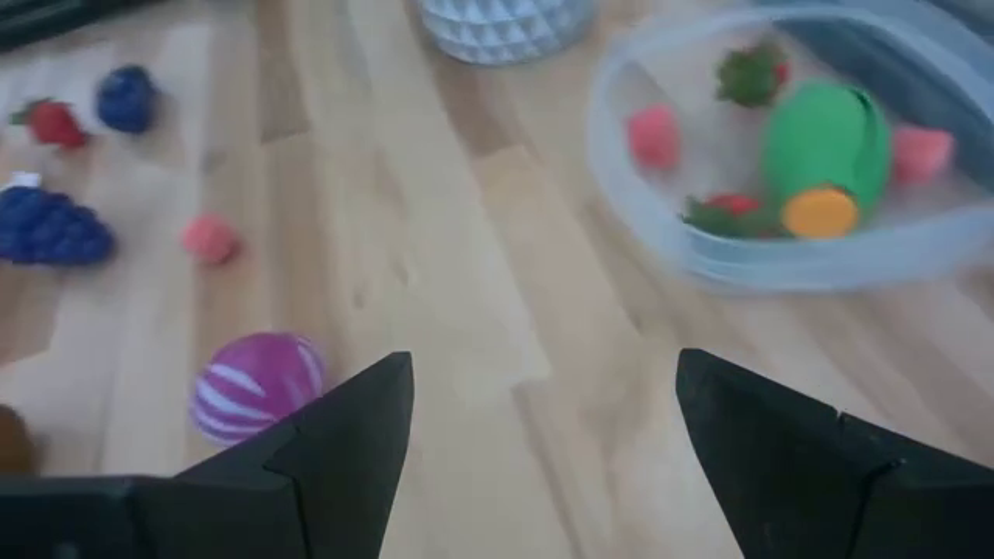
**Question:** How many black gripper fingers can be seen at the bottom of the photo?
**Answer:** There are two black gripper fingers.

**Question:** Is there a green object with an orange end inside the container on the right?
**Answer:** Yes, there is.

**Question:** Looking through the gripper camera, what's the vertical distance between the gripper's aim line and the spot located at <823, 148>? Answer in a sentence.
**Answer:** Measured in the wrist cam image, the spot located at <823, 148>'s vertical distance from the end effector's aim line is 3.5 centimetres up.

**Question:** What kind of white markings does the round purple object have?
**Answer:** Stripes

